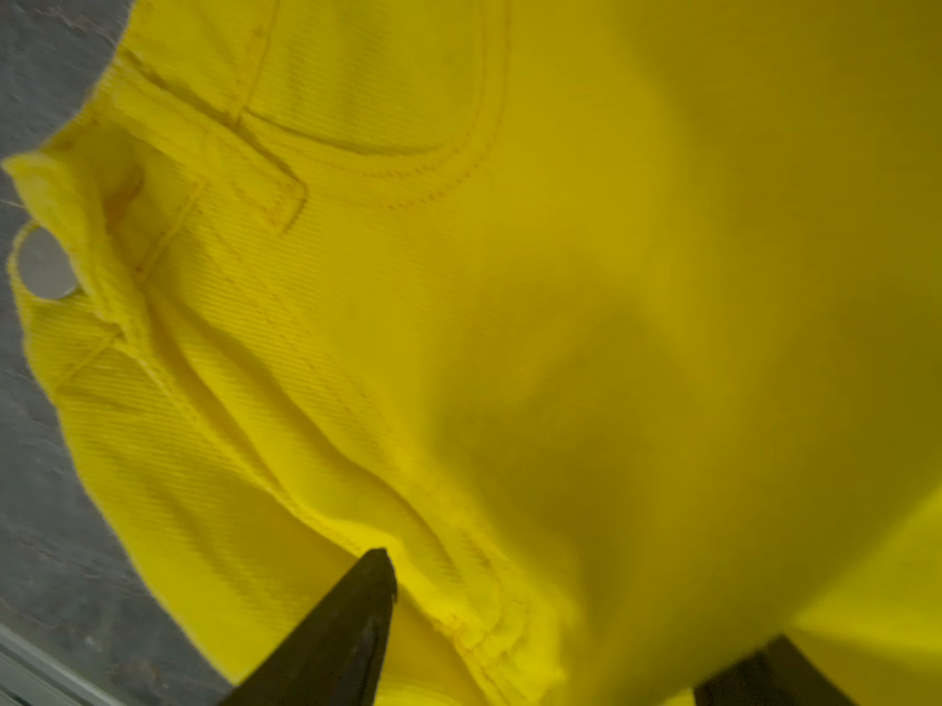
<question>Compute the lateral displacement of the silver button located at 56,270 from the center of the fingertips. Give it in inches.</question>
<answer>It comes to 5.2 in left.</answer>
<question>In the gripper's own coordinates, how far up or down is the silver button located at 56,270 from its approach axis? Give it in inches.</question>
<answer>Move 2.2 in up.</answer>
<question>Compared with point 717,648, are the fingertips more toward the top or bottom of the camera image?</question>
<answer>The fingertips are nearer the top of the camera image than point 717,648.</answer>
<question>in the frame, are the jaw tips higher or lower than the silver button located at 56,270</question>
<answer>In the frame, the jaw tips appear lower than the silver button located at 56,270.</answer>
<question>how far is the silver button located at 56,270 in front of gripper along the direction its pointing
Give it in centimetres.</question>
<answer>Still 4.7 cm.</answer>
